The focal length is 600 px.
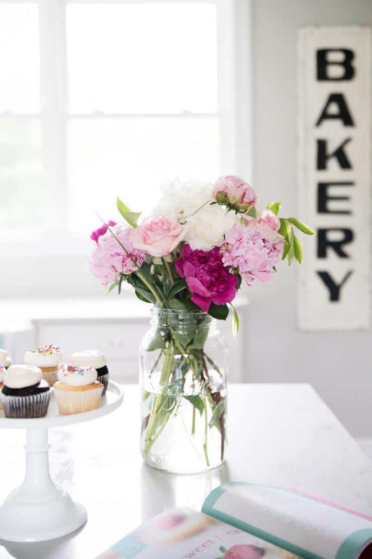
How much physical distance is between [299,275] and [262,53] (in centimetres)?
107

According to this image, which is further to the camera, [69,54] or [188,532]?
[69,54]

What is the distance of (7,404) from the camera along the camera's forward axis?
0.87 m

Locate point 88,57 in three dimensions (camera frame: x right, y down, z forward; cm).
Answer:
(-49, -111, 301)

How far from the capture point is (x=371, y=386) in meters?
2.99

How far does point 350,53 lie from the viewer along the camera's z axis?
2807 mm

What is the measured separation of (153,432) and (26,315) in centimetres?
158

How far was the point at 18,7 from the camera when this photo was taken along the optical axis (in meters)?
2.97

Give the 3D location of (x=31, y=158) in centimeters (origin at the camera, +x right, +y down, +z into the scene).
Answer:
(-79, -61, 306)

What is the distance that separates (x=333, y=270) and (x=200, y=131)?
0.97 m

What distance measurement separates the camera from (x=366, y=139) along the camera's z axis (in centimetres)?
285

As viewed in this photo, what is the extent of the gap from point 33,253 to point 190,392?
2.21m

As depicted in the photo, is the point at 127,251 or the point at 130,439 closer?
the point at 127,251

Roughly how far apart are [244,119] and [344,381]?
1378mm

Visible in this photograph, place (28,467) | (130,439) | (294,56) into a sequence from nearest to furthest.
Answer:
(28,467) → (130,439) → (294,56)

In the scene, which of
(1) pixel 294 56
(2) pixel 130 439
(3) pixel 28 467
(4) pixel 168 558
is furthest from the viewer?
(1) pixel 294 56

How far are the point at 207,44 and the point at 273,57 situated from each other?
38 cm

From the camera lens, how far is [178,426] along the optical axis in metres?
1.01

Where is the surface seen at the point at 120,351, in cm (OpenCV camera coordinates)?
(-27, 30, 249)

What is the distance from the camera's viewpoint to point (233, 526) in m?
0.80

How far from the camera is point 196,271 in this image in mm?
898

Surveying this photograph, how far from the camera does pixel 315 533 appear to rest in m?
0.74
